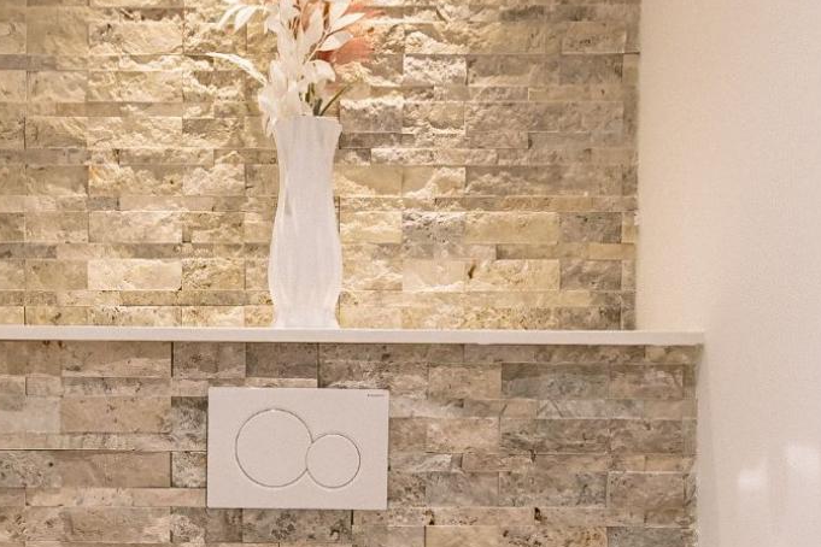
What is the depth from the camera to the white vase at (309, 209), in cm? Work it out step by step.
Edge pixels: (305, 115), (304, 329)
True span across the line of sight ≈ 32.6 cm
Span in the image = √((305 − 304)² + (329 − 115)²) = 214 px
Focal length ≈ 1220 px
Distance = focal length × true span ÷ span in the image = 1220 × 32.6 ÷ 214 = 185.9 cm
